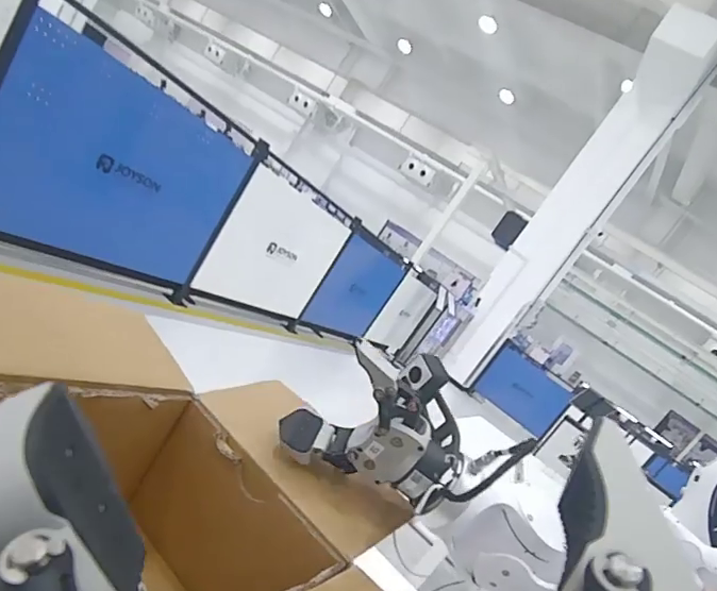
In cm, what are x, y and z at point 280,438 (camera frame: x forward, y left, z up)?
(45.8, 7.2, -13.2)

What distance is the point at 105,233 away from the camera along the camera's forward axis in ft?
9.117

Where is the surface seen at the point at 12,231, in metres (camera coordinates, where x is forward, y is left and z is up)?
(2.381, 1.633, 0.315)

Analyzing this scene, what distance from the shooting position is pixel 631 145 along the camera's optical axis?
5.795 m

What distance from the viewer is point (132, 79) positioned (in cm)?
249.6

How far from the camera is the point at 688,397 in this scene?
22.030 ft

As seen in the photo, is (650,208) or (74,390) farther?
(650,208)

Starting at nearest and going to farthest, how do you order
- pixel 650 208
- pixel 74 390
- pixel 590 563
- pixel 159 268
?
pixel 590 563 → pixel 74 390 → pixel 159 268 → pixel 650 208

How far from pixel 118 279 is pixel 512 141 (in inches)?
233.81

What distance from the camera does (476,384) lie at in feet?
22.186

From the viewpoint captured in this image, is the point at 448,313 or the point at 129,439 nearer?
the point at 129,439

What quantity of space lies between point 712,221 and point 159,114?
707.3cm

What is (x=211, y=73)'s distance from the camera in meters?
7.534

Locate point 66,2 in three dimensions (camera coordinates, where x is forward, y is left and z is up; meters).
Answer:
(2.165, 1.172, 1.172)

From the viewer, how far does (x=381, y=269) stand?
5.117m

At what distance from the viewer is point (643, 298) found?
7325mm

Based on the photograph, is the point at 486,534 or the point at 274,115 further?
the point at 274,115

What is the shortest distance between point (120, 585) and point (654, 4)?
652.2cm

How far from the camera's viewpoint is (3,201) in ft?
7.533

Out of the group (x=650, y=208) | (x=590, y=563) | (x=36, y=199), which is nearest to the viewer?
(x=590, y=563)

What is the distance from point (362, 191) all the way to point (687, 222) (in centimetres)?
443.7

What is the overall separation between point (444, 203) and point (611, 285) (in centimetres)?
260.9

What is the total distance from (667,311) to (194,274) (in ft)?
21.603
